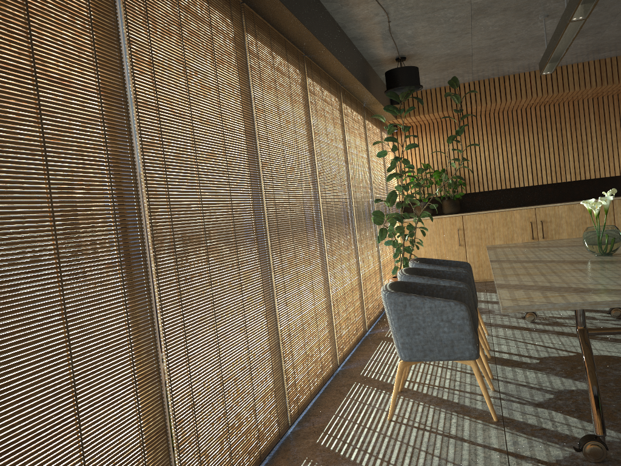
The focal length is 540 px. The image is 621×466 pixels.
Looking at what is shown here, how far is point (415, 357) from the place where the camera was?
381cm

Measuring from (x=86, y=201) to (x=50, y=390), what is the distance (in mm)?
698

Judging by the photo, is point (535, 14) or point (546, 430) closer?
point (546, 430)

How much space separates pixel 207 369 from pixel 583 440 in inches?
83.2

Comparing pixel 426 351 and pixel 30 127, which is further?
pixel 426 351

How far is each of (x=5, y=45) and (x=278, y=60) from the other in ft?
9.40

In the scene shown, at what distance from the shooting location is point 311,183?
17.1 feet

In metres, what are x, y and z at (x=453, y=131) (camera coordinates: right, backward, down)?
(2.76, -10.33, -1.94)

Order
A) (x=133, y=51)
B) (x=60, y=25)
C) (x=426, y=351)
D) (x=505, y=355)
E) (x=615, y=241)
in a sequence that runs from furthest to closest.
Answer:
1. (x=505, y=355)
2. (x=615, y=241)
3. (x=426, y=351)
4. (x=133, y=51)
5. (x=60, y=25)

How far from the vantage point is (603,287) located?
3.08 metres

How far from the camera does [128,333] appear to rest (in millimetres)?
2231

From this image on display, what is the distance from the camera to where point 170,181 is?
104 inches

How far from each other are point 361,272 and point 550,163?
17.3 ft

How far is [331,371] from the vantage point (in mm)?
4995

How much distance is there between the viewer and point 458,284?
4508 millimetres

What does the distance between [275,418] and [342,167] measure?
3.69 metres

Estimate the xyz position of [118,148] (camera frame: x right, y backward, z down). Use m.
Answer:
(-0.82, -2.29, -0.36)

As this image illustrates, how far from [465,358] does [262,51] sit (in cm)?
269

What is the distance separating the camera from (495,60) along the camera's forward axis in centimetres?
791

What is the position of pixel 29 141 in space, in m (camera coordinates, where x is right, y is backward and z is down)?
(-0.96, -1.83, -0.31)

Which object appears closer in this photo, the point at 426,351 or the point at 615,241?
the point at 426,351

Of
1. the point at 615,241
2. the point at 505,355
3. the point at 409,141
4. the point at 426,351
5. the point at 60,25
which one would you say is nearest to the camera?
the point at 60,25

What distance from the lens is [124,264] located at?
225 centimetres
